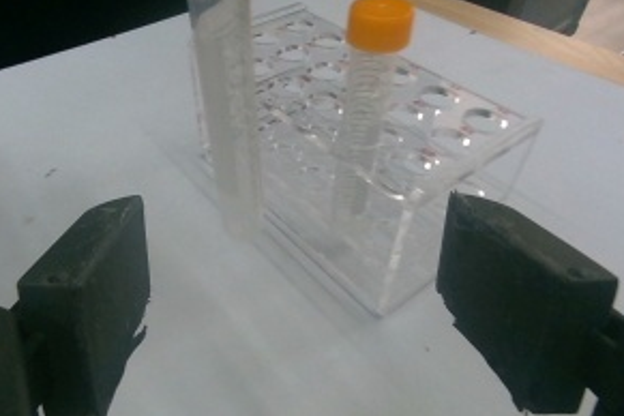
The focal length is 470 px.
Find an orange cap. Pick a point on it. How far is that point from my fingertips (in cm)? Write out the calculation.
Where the fingertips would meet: pixel (298, 258), depth ≈ 11.2 cm
Orange cap: pixel (380, 22), depth ≈ 14.4 cm
Forward = object depth - fingertip depth = 14.4 - 11.2 = 3.2 cm
Right of the fingertips ≈ 2.8 cm
Down from the fingertips ≈ -7.1 cm
Total distance = √(forward² + right² + down²) = √(3.2² + 2.8² + (-7.1)²) = 8.3 cm
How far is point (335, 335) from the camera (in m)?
0.205
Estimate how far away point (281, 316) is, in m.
0.213
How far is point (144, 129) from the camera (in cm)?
31.5
